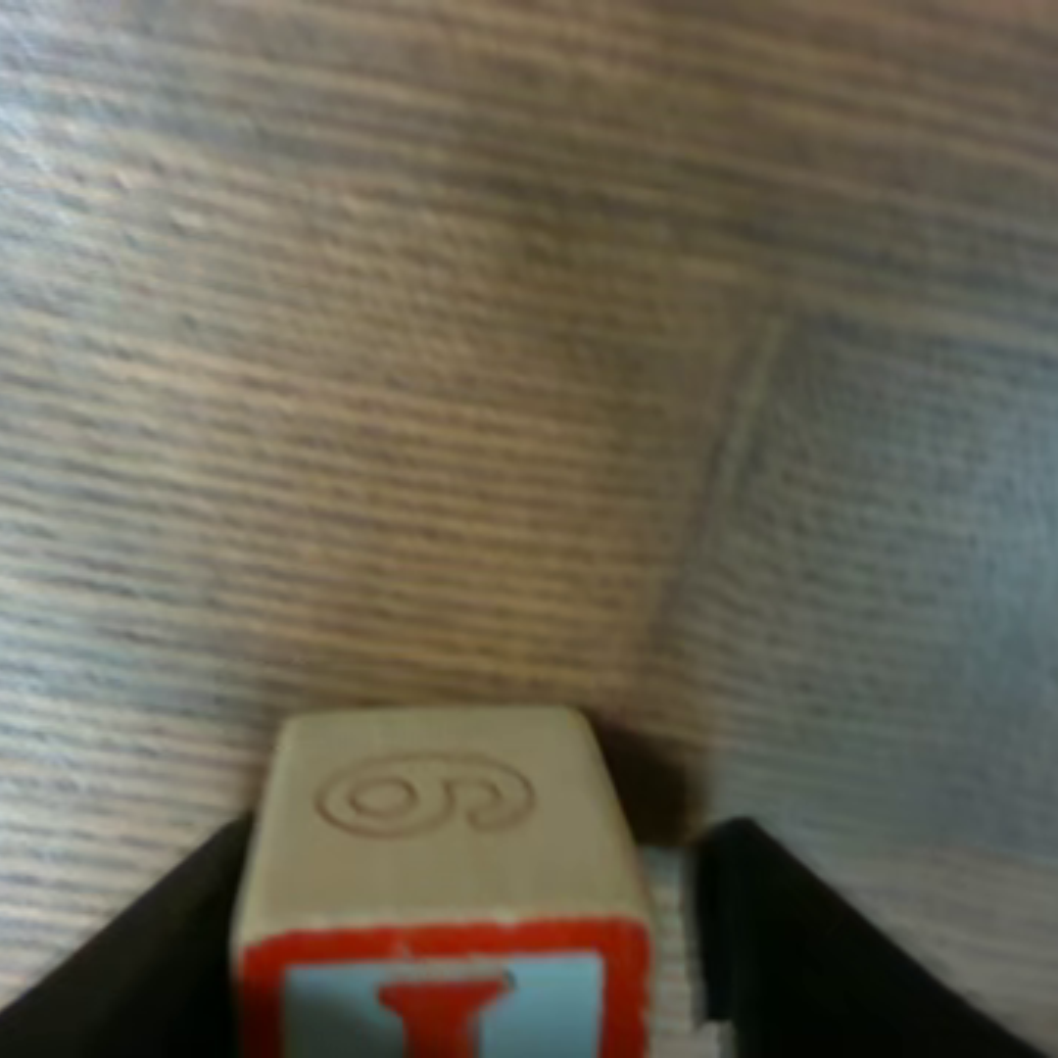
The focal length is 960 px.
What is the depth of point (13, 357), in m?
0.082
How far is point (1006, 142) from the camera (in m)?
0.083
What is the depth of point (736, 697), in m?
0.098
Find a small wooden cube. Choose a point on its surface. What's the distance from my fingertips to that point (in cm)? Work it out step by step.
Where the fingertips would meet: at (489, 869), depth ≈ 9.5 cm
Small wooden cube: at (442, 912), depth ≈ 6.8 cm
Forward = object depth − fingertip depth = 6.8 − 9.5 = -2.7 cm
Right of the fingertips ≈ -0.3 cm
Down from the fingertips ≈ -0.6 cm
Total distance = √(forward² + right² + down²) = √((-2.7)² + (-0.3)² + (-0.6)²) = 2.8 cm
